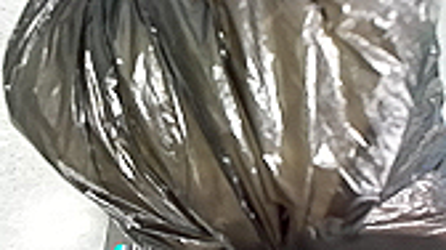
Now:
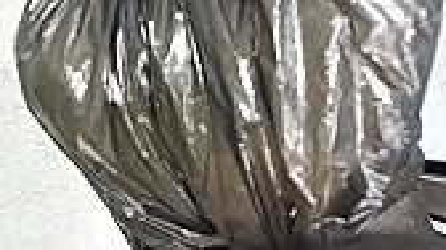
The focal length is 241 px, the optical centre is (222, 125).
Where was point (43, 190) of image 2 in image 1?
out of view
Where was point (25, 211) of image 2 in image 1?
out of view
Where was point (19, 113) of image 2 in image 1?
out of view
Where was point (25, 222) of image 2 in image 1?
out of view
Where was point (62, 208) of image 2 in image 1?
out of view
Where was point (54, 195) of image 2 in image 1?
out of view
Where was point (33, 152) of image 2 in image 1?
out of view
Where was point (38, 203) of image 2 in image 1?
out of view
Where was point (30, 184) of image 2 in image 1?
out of view
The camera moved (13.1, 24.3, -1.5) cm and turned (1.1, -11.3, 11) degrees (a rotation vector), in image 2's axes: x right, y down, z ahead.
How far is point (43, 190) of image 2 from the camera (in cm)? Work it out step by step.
Same point in image 1: out of view, so can't triangulate
Depth ≈ 61.8 cm
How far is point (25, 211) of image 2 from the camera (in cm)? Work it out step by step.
Same point in image 1: out of view, so can't triangulate
Depth ≈ 60.8 cm
